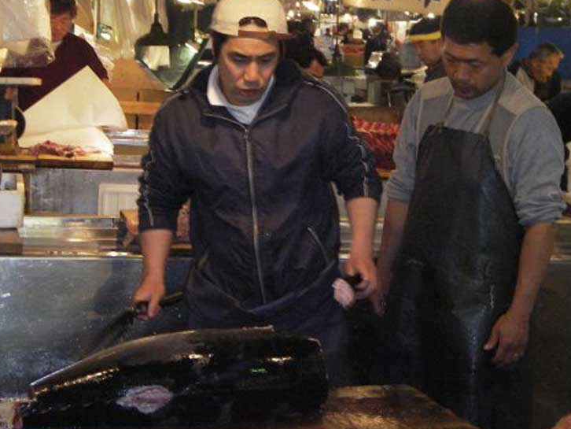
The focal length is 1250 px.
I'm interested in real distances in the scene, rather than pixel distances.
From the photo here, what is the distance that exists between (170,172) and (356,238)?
0.72 meters

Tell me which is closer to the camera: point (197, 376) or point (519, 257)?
point (197, 376)

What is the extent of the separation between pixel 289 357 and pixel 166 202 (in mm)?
1099

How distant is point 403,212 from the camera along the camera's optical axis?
5025mm

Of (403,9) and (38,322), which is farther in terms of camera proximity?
(403,9)

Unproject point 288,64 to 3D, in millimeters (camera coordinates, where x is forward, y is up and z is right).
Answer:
(4585, 550, 10)

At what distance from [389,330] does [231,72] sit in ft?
4.19

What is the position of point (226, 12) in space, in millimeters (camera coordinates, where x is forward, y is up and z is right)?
(4398, 707, -206)

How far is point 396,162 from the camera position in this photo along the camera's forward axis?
5.06 m

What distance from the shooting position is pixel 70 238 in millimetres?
6026

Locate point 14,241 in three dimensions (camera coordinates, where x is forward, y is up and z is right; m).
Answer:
(5.31, -0.11, -1.14)

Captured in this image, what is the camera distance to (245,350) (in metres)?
3.76

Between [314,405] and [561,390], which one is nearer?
[314,405]

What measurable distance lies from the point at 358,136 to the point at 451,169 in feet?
1.22

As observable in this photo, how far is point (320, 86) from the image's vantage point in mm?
4595

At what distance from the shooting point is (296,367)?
376 cm

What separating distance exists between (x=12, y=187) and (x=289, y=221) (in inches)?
112

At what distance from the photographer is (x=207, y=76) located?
4.59 meters

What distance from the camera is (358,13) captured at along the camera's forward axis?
29805mm

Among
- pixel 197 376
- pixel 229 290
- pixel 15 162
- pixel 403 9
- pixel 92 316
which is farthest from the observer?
pixel 403 9

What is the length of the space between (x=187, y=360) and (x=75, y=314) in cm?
173

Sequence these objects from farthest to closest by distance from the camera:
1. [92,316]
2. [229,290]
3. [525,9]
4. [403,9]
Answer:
[525,9] → [403,9] → [92,316] → [229,290]

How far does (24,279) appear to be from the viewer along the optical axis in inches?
206
